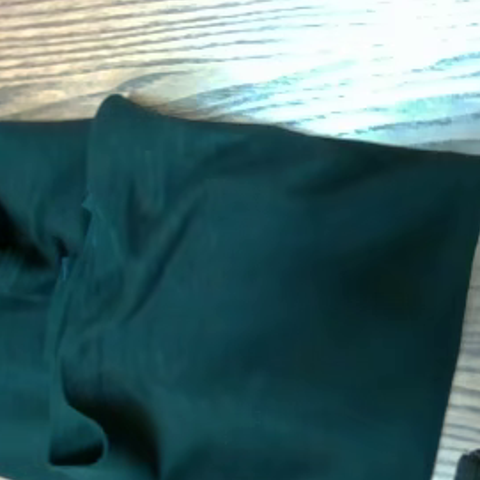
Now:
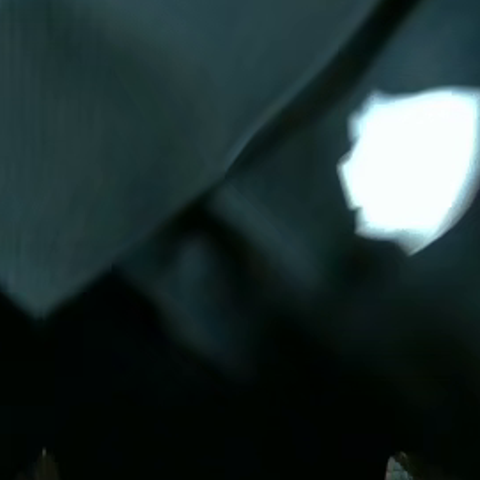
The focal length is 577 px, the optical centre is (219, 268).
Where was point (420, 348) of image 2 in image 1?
[195, 459]
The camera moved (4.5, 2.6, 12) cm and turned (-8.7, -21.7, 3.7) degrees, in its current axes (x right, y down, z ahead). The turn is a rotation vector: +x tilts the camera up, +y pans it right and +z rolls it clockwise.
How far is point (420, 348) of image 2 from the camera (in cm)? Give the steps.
In image 1: (195, 459)
Lens distortion: small
With the camera's turn undone = (195, 459) rotated by (8.7, 21.7, -3.7) degrees = (428, 367)
Parallax in y = 367 − 348 = 19 px
Pixels from centre = 367 − 268 = 99 px
Depth = (focal length × move down − pixels from centre × move ahead) / parallax = (577 × 2.6 − 99 × 12) / 19 = (1500.2 − 1188) / 19 = 312.2 / 19 = 16.4 cm
